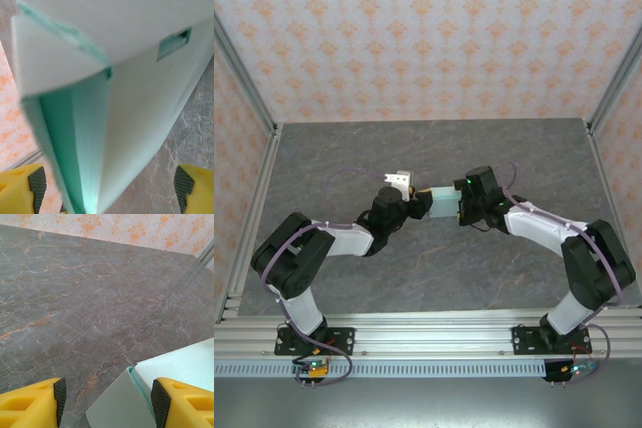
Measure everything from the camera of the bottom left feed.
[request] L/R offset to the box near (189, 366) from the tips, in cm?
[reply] right 5.9 cm
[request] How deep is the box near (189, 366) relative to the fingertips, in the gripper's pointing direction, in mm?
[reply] 32 mm
